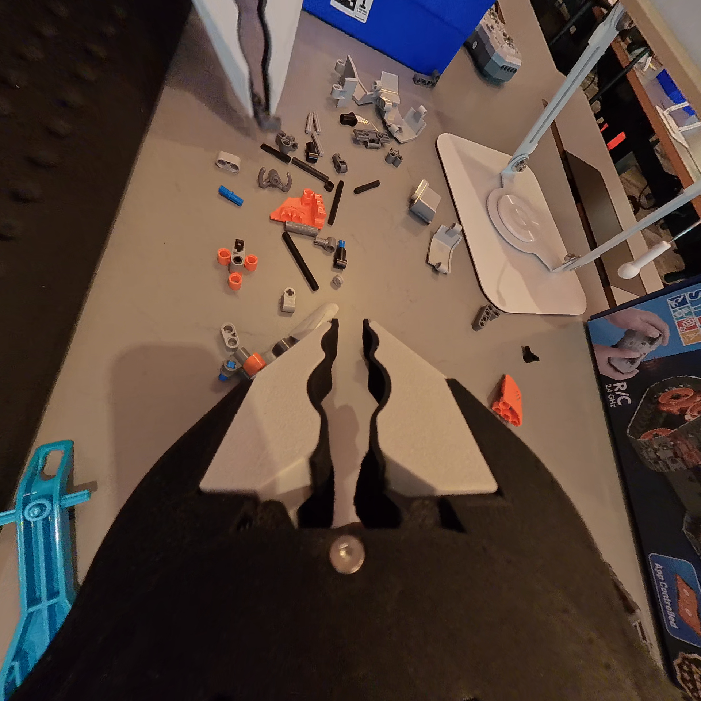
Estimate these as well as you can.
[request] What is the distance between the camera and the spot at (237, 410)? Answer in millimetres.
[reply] Looks like 82 mm.
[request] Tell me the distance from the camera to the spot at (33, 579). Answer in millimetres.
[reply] 108 mm from the camera.
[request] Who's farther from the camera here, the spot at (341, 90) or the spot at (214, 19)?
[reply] The spot at (341, 90), by depth.
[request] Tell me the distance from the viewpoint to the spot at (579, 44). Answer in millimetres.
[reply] It's 1942 mm away.
